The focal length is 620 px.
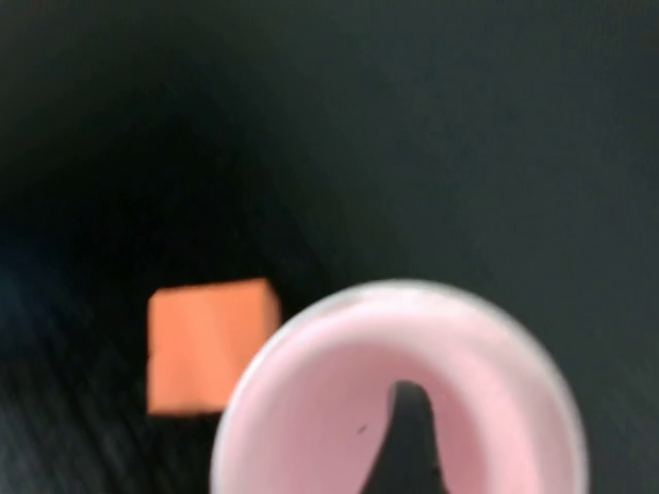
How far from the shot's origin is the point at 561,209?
0.720 ft

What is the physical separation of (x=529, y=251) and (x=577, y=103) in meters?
0.061

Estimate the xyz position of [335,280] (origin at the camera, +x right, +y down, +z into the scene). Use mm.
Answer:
(5, 9, 215)

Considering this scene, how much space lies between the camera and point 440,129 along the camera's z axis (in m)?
0.229

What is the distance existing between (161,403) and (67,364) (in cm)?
4.3

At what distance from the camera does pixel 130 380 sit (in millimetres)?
210

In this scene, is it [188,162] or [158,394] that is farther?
[188,162]

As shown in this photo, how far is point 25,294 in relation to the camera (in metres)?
0.221

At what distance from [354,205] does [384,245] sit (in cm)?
1.8

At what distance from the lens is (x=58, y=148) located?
0.235m

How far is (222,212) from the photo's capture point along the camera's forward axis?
224 millimetres

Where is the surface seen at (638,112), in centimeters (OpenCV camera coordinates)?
(11.6, -5.2, 23.0)

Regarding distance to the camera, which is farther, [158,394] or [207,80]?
[207,80]

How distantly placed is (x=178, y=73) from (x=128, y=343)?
104 mm

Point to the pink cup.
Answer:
[484,382]

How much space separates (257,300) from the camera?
198mm

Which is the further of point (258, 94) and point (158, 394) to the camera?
point (258, 94)

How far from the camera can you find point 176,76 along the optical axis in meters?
0.240
